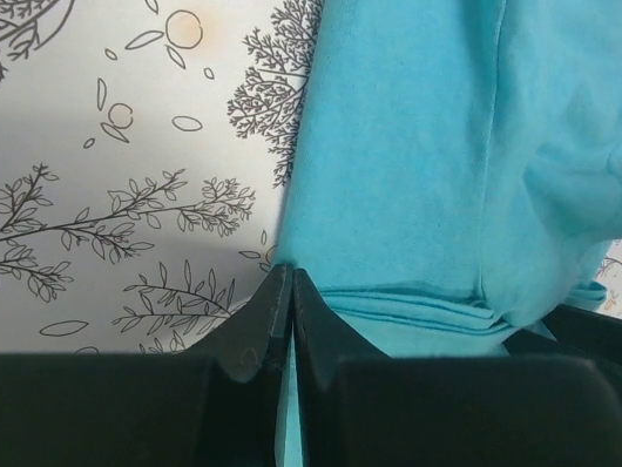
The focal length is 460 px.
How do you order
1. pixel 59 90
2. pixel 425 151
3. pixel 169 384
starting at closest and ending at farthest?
pixel 169 384 < pixel 59 90 < pixel 425 151

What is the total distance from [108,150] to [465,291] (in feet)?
0.47

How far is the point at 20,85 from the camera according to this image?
94 millimetres

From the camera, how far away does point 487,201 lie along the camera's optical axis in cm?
17.5

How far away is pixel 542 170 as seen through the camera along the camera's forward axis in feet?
0.64

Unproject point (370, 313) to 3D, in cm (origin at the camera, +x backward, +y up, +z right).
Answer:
(-16.8, -2.9, 2.1)

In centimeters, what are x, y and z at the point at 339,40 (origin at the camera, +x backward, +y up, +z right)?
(-12.8, 5.4, 0.8)

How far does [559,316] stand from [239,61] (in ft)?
0.71

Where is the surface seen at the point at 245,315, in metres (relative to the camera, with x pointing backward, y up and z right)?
(-0.099, -0.017, -0.014)

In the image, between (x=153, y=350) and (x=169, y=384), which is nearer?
(x=169, y=384)

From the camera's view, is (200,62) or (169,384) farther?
(200,62)

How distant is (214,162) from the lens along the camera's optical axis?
12.5 cm

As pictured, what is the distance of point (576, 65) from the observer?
182mm

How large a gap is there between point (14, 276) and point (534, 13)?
171mm

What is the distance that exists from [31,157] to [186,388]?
9.1 centimetres

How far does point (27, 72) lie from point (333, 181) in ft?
0.28

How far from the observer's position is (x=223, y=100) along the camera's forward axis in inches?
4.69

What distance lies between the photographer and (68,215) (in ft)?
0.36

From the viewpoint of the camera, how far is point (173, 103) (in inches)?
4.43

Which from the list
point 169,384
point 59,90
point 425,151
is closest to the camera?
point 169,384

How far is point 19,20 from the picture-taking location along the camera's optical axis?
0.293 feet

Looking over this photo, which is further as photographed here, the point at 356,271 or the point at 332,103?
the point at 356,271
